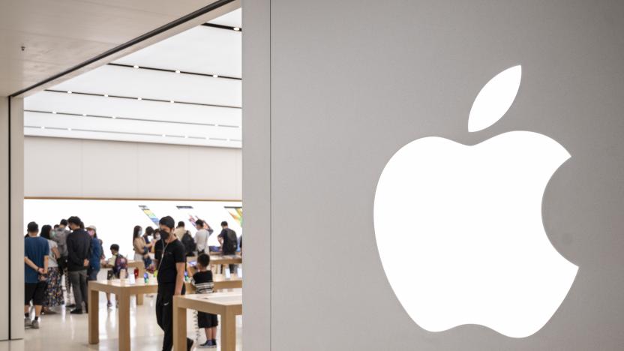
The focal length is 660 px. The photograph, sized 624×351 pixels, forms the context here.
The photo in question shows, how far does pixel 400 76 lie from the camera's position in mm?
3018

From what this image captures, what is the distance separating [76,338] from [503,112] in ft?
25.7

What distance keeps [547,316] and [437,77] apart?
1.08 m

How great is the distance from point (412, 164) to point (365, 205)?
375mm

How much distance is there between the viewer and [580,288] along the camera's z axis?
7.48ft

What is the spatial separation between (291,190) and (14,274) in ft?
22.0

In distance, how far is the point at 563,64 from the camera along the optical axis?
235cm

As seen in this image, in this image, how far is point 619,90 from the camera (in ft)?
7.16

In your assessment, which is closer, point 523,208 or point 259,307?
point 523,208

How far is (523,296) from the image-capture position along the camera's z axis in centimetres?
248

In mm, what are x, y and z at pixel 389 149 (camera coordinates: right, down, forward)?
(363, -121, 3076)

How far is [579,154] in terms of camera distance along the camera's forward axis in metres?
2.30

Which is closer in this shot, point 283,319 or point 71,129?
point 283,319

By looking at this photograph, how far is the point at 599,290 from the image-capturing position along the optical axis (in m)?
2.22

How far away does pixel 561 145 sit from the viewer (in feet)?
7.72

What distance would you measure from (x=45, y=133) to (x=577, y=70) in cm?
1520

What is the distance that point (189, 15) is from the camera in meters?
5.26

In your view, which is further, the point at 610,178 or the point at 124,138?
the point at 124,138

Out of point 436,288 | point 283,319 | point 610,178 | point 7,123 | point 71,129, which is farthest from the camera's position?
point 71,129

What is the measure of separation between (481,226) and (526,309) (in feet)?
1.22

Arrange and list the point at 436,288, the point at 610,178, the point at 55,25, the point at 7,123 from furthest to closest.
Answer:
the point at 7,123 > the point at 55,25 > the point at 436,288 > the point at 610,178

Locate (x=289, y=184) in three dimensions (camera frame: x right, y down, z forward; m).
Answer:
(-0.13, 0.05, 3.75)

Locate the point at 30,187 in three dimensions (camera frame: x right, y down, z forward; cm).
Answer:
(-685, 30, 1598)
